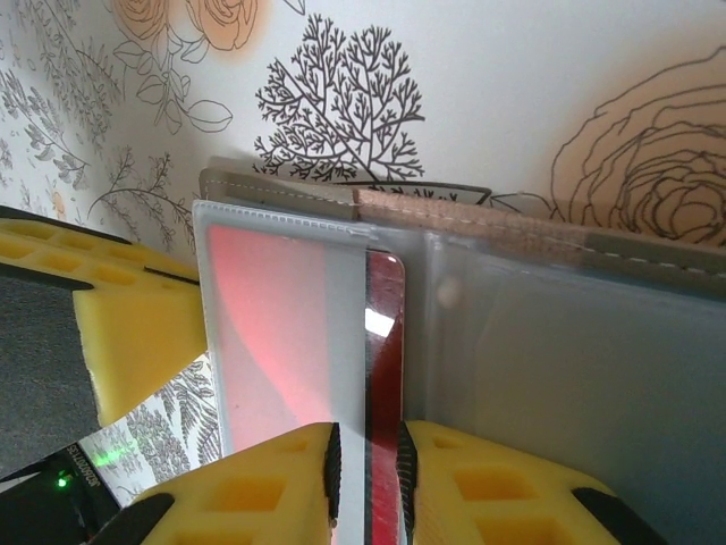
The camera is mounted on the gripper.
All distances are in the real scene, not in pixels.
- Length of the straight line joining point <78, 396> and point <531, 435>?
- 10.0 centimetres
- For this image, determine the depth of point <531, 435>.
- 7.5 centimetres
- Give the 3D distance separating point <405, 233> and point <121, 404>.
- 8.3 centimetres
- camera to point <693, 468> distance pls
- 6.1 centimetres
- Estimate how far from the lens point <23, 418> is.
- 10.0 centimetres
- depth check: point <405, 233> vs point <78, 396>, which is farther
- point <78, 396>
